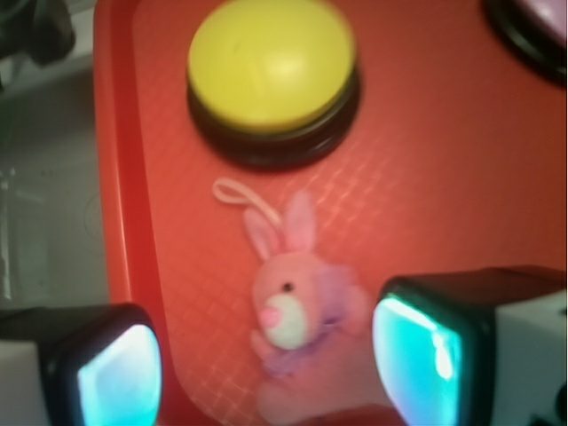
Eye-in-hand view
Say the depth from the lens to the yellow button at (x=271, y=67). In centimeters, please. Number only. 11.5
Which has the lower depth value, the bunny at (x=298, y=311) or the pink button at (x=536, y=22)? bunny
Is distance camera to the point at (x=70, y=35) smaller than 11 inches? Yes
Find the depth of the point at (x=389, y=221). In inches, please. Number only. 5.4
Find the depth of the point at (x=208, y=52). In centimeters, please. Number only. 12.0
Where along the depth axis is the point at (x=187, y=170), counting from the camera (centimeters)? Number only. 14.9
